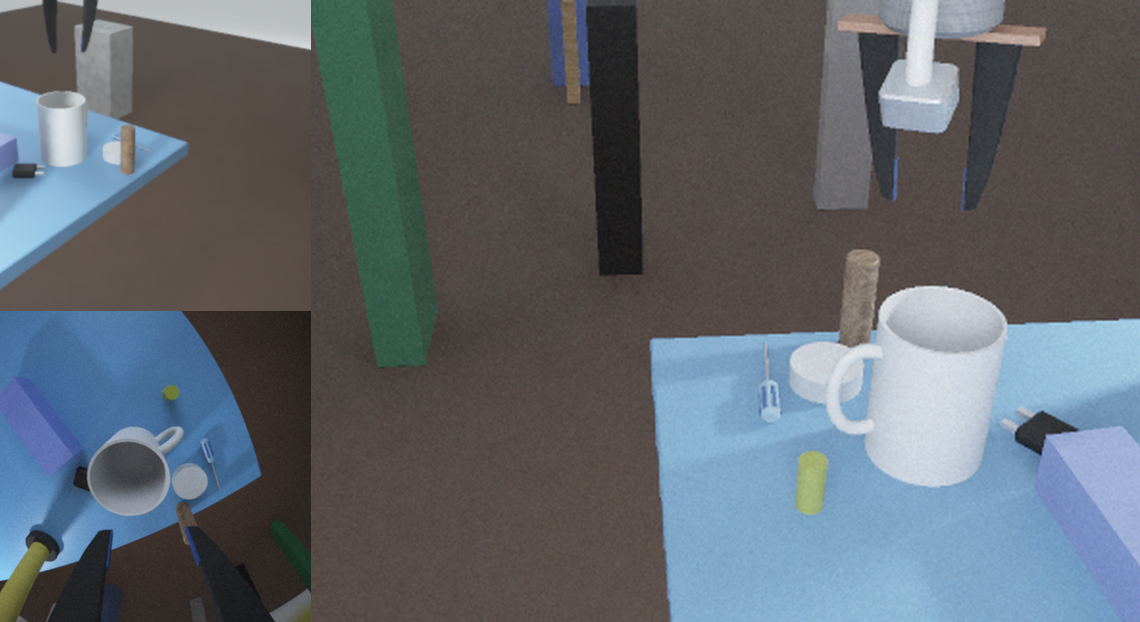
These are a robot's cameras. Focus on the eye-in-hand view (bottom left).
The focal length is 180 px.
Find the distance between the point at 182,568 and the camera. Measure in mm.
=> 1656 millimeters
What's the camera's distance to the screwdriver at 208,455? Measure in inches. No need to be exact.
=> 11 inches
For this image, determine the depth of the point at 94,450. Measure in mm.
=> 287 millimeters
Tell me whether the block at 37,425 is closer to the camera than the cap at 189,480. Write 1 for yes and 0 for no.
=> 1
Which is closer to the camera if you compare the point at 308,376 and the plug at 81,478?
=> the plug at 81,478
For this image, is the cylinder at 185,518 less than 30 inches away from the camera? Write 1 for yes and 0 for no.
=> 1
